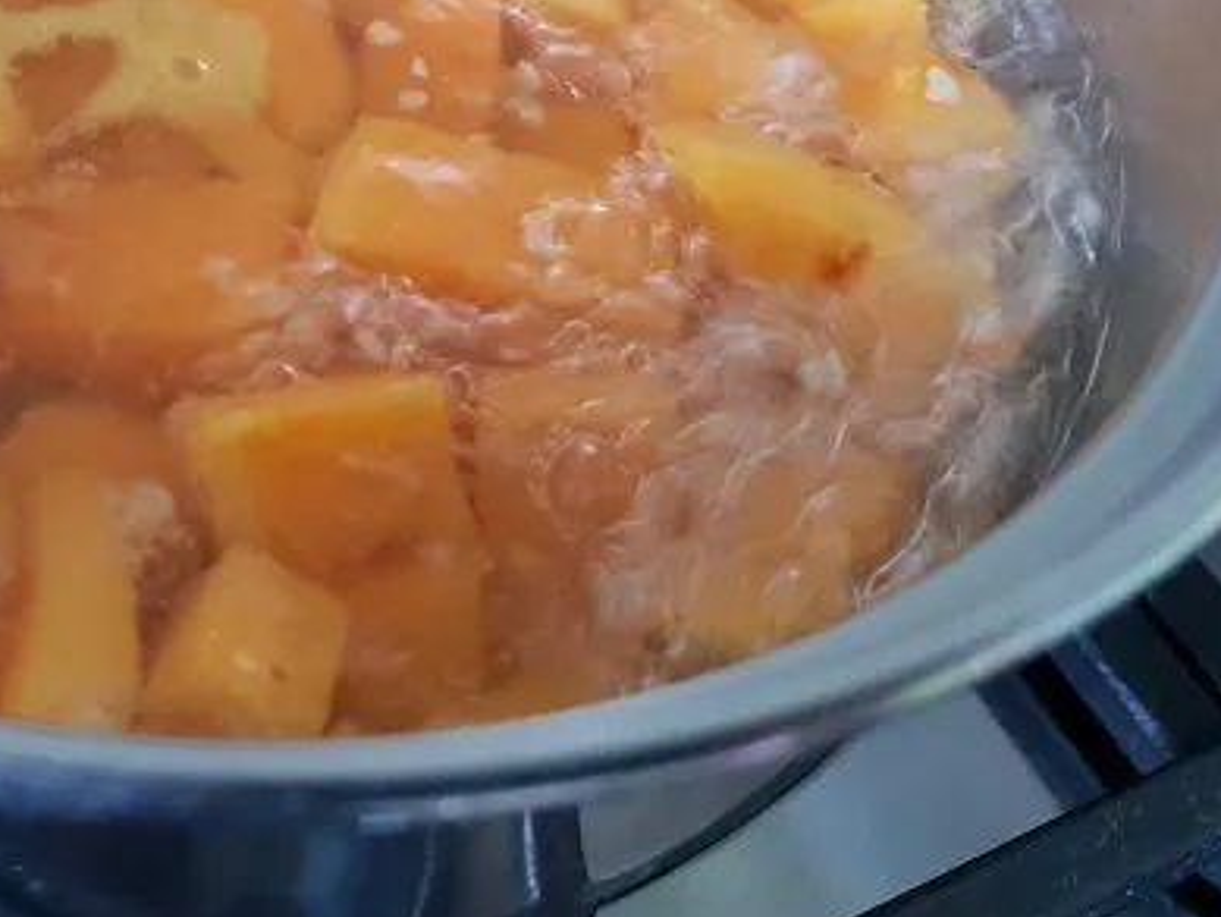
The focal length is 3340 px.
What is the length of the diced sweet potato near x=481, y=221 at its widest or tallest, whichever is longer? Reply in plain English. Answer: End to end, the diced sweet potato near x=481, y=221 spans about 0.042 metres.
